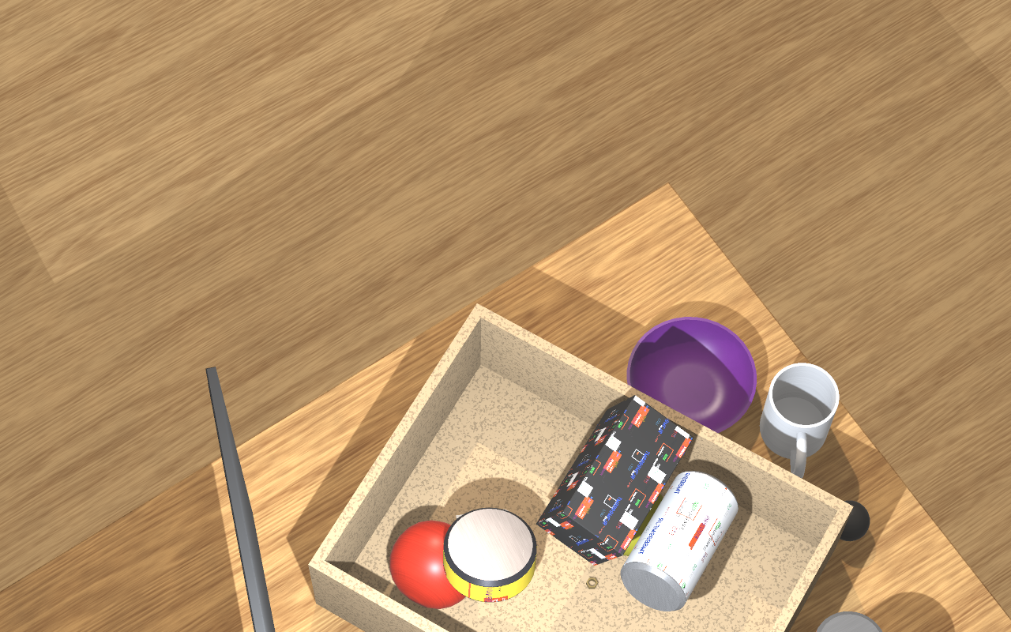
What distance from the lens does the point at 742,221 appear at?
349.5 cm

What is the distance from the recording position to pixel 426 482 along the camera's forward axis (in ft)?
7.787

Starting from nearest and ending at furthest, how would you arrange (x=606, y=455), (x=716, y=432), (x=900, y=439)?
(x=606, y=455) → (x=716, y=432) → (x=900, y=439)

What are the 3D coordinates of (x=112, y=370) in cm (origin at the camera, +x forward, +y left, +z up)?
(339.2, 54.3, -7.6)

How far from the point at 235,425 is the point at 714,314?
1089mm

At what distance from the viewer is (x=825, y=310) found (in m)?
3.440

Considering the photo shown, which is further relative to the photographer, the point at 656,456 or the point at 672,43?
the point at 672,43

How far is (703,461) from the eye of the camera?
2.321m

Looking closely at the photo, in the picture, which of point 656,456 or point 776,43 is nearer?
point 656,456

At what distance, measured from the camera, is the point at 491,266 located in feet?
11.358

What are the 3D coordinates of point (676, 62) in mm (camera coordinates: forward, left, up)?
(3597, -251, 371)

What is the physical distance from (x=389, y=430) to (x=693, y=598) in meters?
0.337

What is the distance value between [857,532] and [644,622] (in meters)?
0.220

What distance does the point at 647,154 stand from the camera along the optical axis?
3536 millimetres

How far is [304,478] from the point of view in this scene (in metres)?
2.377

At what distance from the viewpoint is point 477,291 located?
344.6cm

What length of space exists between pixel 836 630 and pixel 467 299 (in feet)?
4.361
